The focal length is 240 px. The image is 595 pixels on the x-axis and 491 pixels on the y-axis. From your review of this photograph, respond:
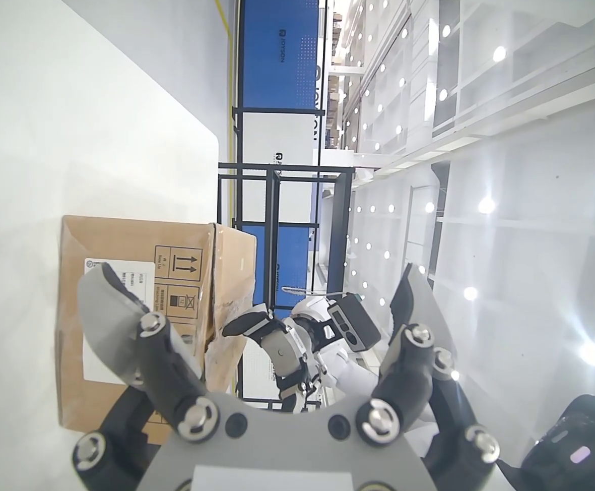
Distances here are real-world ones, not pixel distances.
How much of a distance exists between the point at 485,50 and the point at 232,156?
4664mm

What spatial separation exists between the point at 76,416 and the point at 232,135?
3.116 m

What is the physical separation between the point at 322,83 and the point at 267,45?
0.757m

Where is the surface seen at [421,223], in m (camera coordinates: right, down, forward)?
(2.865, -0.518, 5.649)

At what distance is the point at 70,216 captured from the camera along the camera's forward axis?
23.1 centimetres

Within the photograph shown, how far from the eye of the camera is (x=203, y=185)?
619mm

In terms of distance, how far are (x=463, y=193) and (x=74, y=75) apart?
5786mm

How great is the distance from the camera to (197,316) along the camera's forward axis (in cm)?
23.1

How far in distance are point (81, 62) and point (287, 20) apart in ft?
11.356

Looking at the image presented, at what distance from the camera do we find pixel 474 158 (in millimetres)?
4620

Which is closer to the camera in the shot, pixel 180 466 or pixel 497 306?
pixel 180 466

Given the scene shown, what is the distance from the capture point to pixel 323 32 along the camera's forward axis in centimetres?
282.1

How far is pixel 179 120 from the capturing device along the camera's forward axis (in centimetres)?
47.8

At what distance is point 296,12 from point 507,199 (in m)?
4.229

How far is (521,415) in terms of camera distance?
3422 millimetres

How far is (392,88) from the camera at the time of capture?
562.0cm

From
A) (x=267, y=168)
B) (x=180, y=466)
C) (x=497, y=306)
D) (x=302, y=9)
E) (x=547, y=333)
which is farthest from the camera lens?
(x=497, y=306)

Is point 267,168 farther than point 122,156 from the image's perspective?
Yes

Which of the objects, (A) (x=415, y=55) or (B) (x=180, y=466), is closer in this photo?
(B) (x=180, y=466)

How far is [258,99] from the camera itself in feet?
9.426

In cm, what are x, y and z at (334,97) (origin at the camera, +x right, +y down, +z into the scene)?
(91.8, -370.3, 610.5)

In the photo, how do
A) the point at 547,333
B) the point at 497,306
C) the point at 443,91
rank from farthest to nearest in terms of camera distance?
1. the point at 443,91
2. the point at 497,306
3. the point at 547,333

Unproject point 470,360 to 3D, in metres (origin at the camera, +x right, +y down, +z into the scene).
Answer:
(3.176, 2.095, 4.292)
